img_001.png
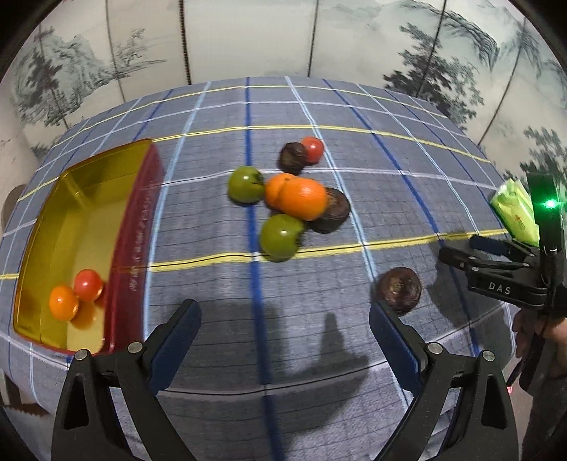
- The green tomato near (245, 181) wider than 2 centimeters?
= Yes
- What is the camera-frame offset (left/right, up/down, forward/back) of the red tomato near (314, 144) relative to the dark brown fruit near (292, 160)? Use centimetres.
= right 2.6, then up 2.5, then forward 1.0
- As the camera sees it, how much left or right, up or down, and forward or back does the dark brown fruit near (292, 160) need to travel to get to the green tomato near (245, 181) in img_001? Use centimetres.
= left 4.5, then down 3.3, then back 3.5
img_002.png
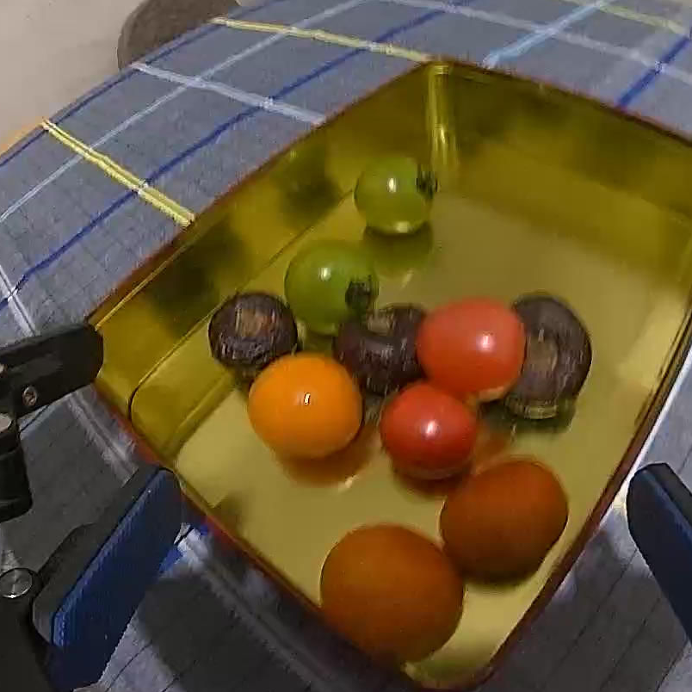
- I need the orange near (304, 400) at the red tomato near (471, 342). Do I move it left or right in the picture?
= right
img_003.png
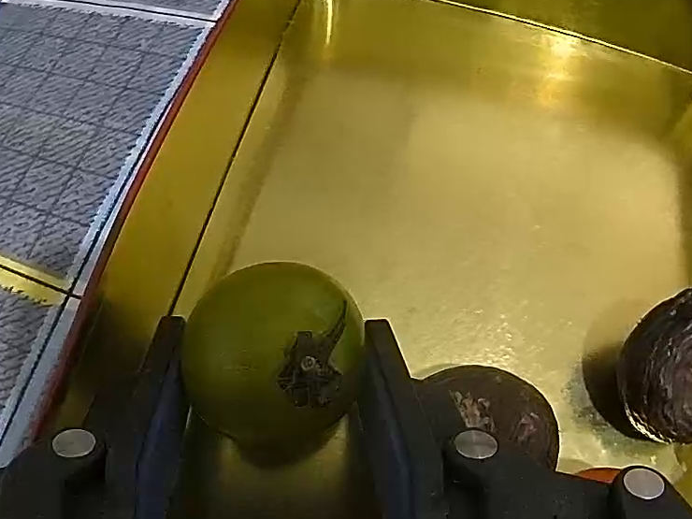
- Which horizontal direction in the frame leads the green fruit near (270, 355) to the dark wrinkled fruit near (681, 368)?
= right
